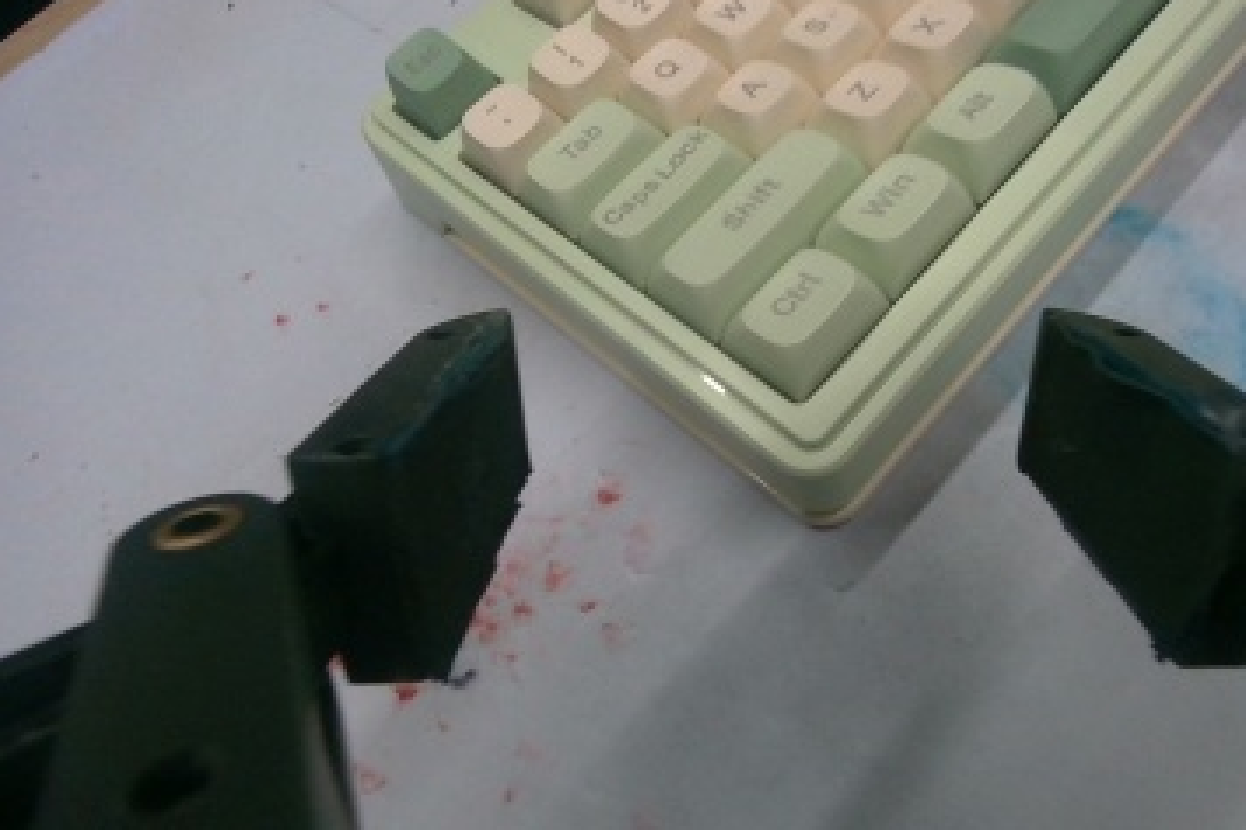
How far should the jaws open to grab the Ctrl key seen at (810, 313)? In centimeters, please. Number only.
2
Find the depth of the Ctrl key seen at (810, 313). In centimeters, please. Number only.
12
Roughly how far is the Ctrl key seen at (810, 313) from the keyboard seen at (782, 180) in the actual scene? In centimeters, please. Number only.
3
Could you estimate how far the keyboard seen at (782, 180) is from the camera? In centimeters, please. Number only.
13
